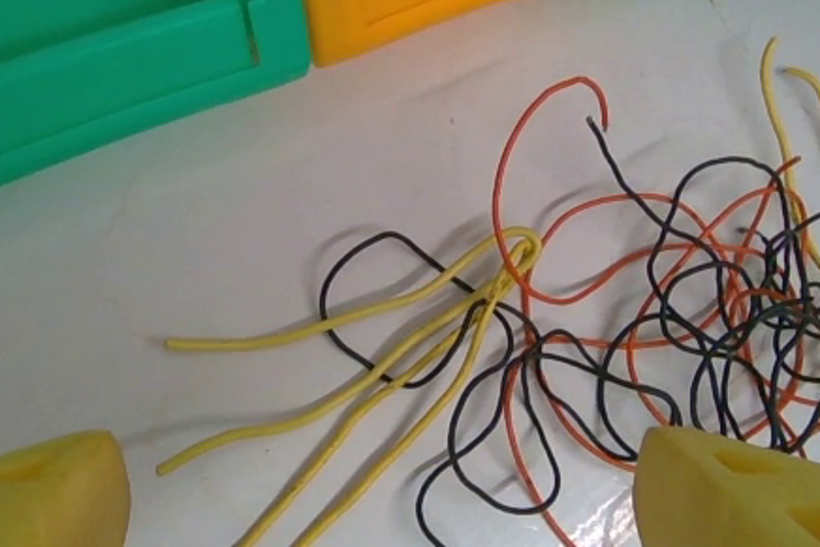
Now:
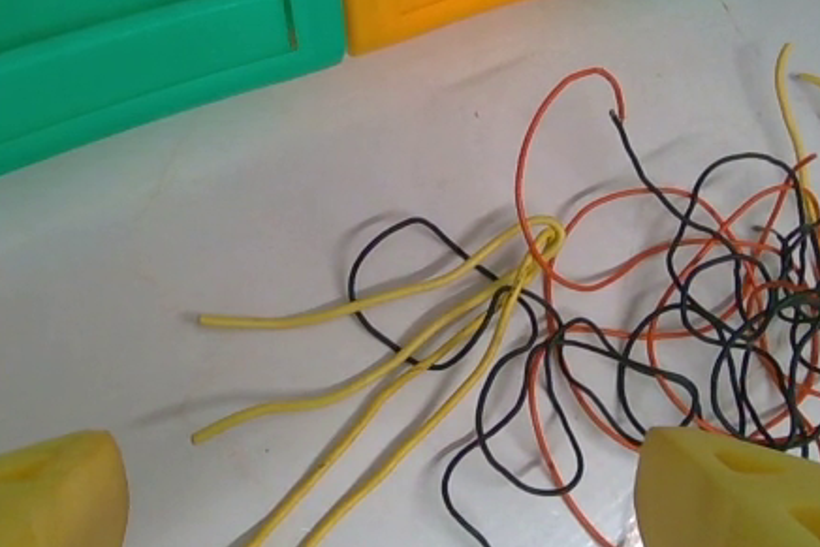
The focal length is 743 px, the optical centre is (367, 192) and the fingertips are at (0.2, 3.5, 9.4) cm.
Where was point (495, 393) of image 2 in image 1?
[470, 410]
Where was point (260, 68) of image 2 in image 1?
[221, 85]
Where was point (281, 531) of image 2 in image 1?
out of view
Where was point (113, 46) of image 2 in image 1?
[63, 71]
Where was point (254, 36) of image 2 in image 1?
[214, 52]
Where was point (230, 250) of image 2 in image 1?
[198, 270]
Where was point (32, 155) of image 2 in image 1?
out of view
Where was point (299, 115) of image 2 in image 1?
[267, 127]
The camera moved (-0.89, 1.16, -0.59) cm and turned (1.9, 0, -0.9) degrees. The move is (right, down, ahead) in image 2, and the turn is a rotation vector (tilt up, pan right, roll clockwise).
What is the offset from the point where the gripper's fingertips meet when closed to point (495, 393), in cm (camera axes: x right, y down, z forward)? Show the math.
Same point in image 1: (470, 410)
Lens distortion: small
Without the rotation = (470, 410) rotated by (-1.9, 0, 0.9) degrees = (467, 439)
Disparity in y = 439 - 393 = 46 px
Pixels from centre = 439 - 192 = 247 px
Depth = (focal length · move down - pixels from centre · move ahead) / disparity = (743 · 1.16 - 247 · (-0.59)) / 46 = (861.88 - (-145.73)) / 46 = 1007.61 / 46 = 21.9 cm
Right of the camera = (x - centre x) · depth / focal length = (495 - 367) · 21.9 / 743 = 3.8 cm
Down from the camera = (y - centre y) · depth / focal length = (393 - 192) · 21.9 / 743 = 5.9 cm
From the fingertips = (right, down, depth) - fingertips = (3.8, 5.9, 21.9) - (0.2, 3.5, 9.4) = (3.6, 2.4, 12.5) cm
Between the fingers? no
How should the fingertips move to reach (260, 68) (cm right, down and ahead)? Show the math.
Same point in image 1: (221, 85)
Lens distortion: small
Without the rotation = (221, 85) rotated by (-1.9, 0, 0.9) degrees = (223, 108)
Disparity in y = 108 - 68 = 40 px
Pixels from centre = 108 - 192 = -84 px
Depth = (focal length · move down - pixels from centre · move ahead) / disparity = (743 · 1.16 - (-84) · (-0.59)) / 40 = (861.88 - 49.56) / 40 = 812.32 / 40 = 20.3 cm
Right of the camera = (x - centre x) · depth / focal length = (260 - 367) · 20.3 / 743 = -2.9 cm
Down from the camera = (y - centre y) · depth / focal length = (68 - 192) · 20.3 / 743 = -3.4 cm
From the fingertips = (right, down, depth) - fingertips = (-2.9, -3.4, 20.3) - (0.2, 3.5, 9.4) = (-3.1, -6.9, 10.9) cm
Between the fingers? no
